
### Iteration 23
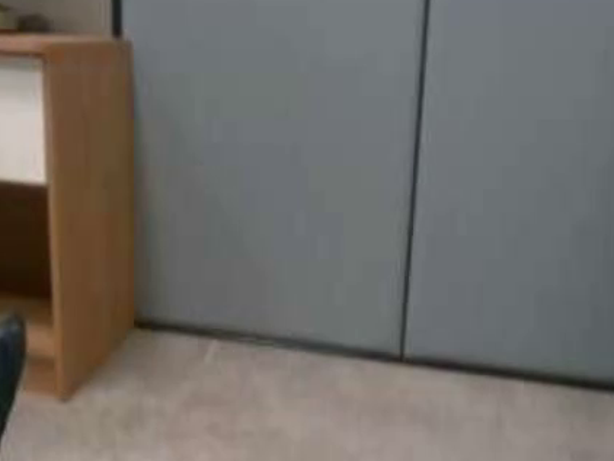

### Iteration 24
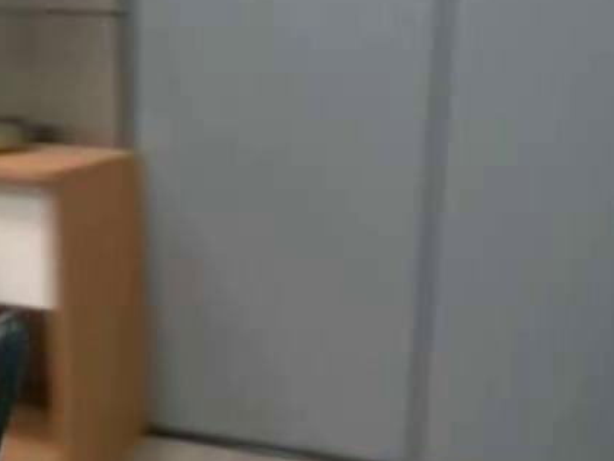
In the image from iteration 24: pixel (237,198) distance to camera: 1.3 m
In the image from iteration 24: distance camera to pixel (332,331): 1.3 m
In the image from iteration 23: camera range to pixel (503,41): 1.3 m
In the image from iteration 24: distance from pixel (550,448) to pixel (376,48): 0.6 m
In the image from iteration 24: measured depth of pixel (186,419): 1.4 m
